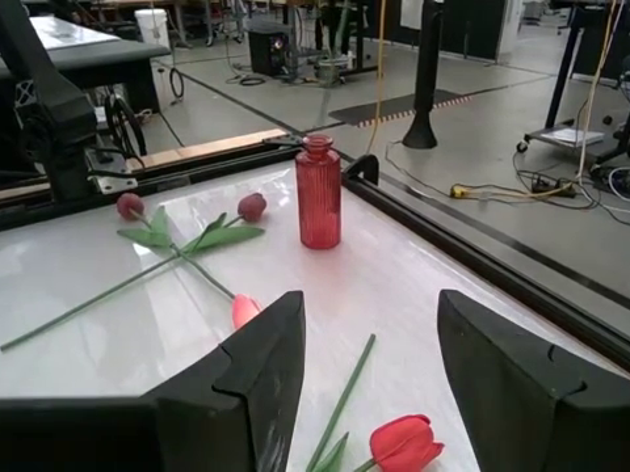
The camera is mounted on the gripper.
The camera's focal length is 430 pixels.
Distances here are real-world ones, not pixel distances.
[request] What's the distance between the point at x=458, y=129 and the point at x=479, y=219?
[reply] 1.47m.
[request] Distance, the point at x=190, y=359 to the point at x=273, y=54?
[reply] 5.16m.
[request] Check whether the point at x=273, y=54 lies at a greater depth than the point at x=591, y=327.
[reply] Yes.
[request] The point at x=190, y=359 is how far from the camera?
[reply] 0.38m.
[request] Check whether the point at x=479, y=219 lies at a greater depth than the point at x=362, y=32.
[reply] No.
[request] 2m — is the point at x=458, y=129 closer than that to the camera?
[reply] No.
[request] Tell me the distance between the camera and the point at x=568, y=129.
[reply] 3.01m.
